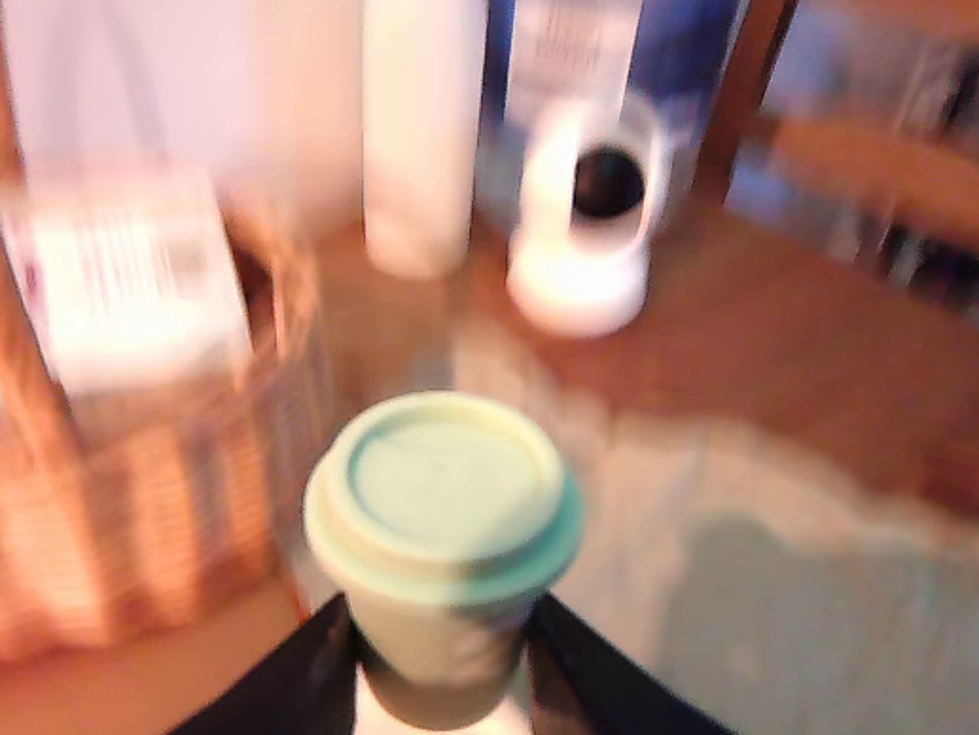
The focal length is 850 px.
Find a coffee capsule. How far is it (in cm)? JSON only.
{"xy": [442, 529], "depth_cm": 10.1}
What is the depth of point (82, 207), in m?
0.364
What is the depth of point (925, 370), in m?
0.495
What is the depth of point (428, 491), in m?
0.105
